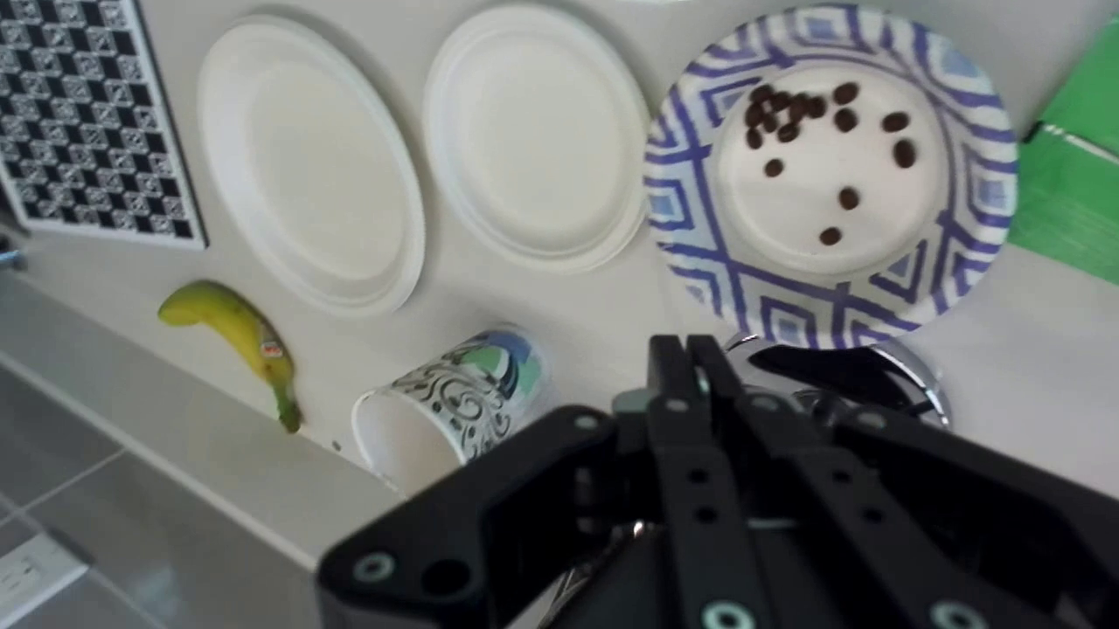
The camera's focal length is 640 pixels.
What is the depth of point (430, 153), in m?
0.396
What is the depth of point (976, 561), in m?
0.103
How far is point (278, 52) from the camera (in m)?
0.437
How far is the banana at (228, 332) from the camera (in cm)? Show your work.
Actual size ≈ 14.3 cm
Opposite edges: (179, 289), (293, 390)
Size in the image = √((293 − 179)² + (390 − 289)²) = 152 px
Distance = focal length × actual size ÷ size in the image = 640 × 14.3 ÷ 152 = 60.2 cm
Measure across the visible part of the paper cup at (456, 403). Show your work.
Actual size ≈ 13.0 cm
Opposite edges: (365, 458), (540, 354)
Size in the image = √((540 − 365)² + (458 − 354)²) = 204 px
